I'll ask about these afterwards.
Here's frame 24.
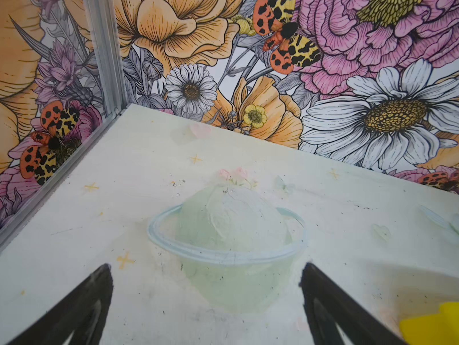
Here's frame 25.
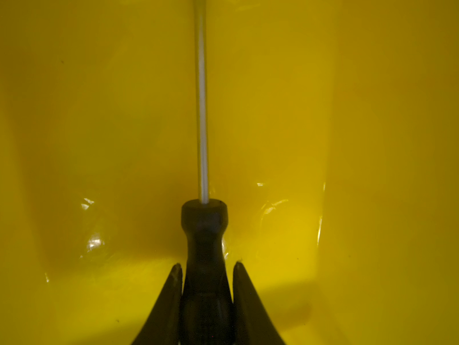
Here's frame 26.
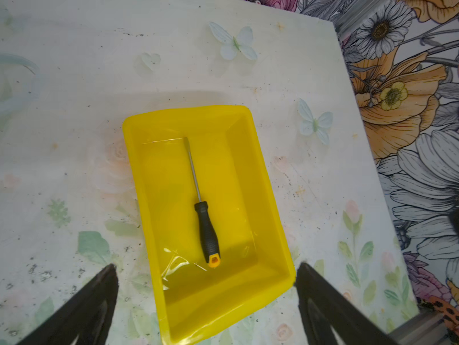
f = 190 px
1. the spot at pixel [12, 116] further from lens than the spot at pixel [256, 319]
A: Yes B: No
B
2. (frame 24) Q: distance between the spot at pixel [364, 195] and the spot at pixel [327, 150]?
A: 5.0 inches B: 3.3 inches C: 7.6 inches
A
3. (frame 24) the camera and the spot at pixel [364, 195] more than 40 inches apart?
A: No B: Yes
A
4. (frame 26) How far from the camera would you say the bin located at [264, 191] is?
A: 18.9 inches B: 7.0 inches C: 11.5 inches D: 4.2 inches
C
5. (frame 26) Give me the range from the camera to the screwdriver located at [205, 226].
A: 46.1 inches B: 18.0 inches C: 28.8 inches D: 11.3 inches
D
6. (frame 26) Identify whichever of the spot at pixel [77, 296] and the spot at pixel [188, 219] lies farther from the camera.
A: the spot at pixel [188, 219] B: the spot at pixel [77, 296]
A
